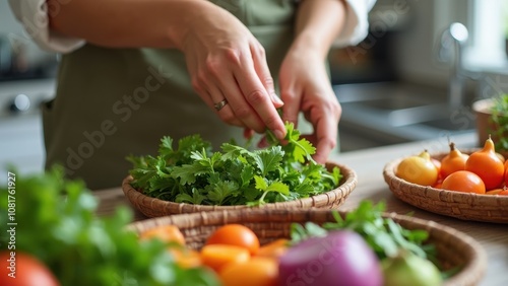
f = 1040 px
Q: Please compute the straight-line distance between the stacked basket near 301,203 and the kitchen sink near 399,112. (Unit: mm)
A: Approx. 1741 mm.
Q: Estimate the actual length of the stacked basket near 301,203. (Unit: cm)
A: Approx. 26.8 cm.
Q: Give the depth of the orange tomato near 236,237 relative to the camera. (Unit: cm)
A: Approx. 105.5 cm.
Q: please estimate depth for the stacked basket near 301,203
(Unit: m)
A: Approx. 1.227 m.
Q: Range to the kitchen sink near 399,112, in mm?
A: Approx. 2924 mm.
